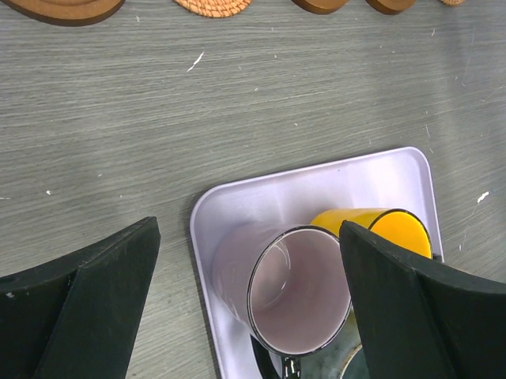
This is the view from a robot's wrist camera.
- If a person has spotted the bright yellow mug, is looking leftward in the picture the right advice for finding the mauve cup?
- yes
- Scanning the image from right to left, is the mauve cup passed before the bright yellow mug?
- no
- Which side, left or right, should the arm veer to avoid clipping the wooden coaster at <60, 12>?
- right
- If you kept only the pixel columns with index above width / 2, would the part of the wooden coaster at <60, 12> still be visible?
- no
